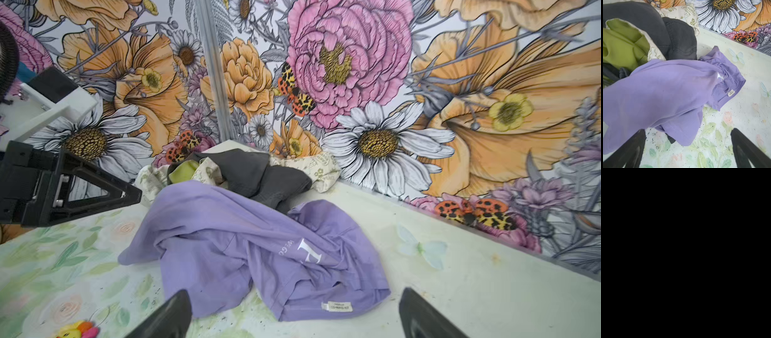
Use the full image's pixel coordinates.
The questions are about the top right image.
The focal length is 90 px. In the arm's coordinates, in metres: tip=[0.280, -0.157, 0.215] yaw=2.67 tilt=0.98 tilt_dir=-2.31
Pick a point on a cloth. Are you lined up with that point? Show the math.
Cloth: at (652, 94)
Where the gripper would land if lowered straight down: (666, 133)
Error right in the image ~ -0.040 m
Error up in the image ~ 0.056 m
Image right, in the arm's axes = (cos(yaw), sin(yaw)) = (cos(2.67), sin(2.67)) = (-0.891, 0.454)
Image up, in the arm's axes = (-sin(yaw), cos(yaw)) = (-0.454, -0.891)
Move = error right * image right + error up * image up = -0.040 * (-0.891, 0.454) + 0.056 * (-0.454, -0.891) = (0.010, -0.068) m
Target = tip + move = (0.280, -0.157) + (0.010, -0.068) = (0.290, -0.225) m
Length of the move = sqrt(0.010**2 + (-0.068)**2) = 0.069 m
Lined up (within 0.02 m)? 0.069 >= 0.02, so no
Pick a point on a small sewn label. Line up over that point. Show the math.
Small sewn label: at (730, 93)
Where the gripper would land if lowered straight down: (666, 133)
Error right in the image ~ 0.269 m
Error up in the image ~ 0.137 m
Image right, in the arm's axes = (cos(yaw), sin(yaw)) = (cos(2.67), sin(2.67)) = (-0.891, 0.454)
Image up, in the arm's axes = (-sin(yaw), cos(yaw)) = (-0.454, -0.891)
Move = error right * image right + error up * image up = 0.269 * (-0.891, 0.454) + 0.137 * (-0.454, -0.891) = (-0.302, 0.000) m
Target = tip + move = (0.280, -0.157) + (-0.302, 0.000) = (-0.022, -0.157) m
Length of the move = sqrt((-0.302)**2 + 0.000**2) = 0.302 m
Lined up already (within 0.02 m)? 0.302 >= 0.02, so no
